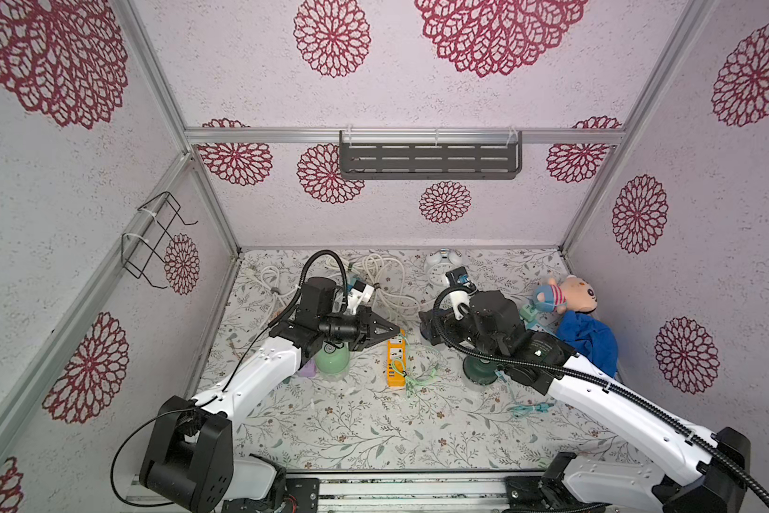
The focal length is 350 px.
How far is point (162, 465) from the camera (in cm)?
42.8
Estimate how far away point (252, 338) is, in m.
1.010
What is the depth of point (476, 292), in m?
0.618
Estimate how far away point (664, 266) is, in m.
0.860
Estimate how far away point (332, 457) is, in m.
0.813
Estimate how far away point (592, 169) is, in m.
1.054
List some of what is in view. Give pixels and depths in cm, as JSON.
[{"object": "black wire rack", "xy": [147, 252], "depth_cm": 77.5}, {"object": "pig plush toy", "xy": [574, 295], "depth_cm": 101.4}]
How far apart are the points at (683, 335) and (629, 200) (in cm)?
39.0
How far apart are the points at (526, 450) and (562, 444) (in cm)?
9.0
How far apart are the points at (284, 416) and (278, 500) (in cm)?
21.6
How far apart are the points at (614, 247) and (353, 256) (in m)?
0.809
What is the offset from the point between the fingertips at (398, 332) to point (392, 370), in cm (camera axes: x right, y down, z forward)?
-0.9, 11.8, 14.2
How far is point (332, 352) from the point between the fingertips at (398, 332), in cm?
19.7
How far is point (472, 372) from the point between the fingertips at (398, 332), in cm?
23.1
